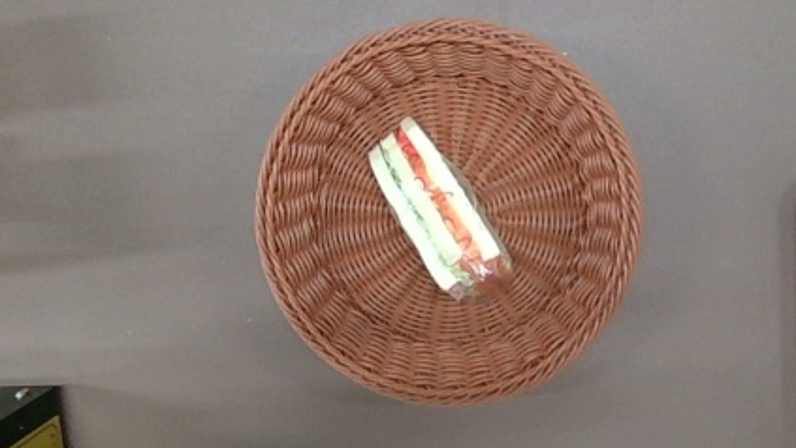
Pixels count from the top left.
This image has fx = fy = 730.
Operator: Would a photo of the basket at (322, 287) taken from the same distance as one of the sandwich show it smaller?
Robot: no
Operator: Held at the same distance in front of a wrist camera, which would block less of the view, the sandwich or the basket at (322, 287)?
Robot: the sandwich
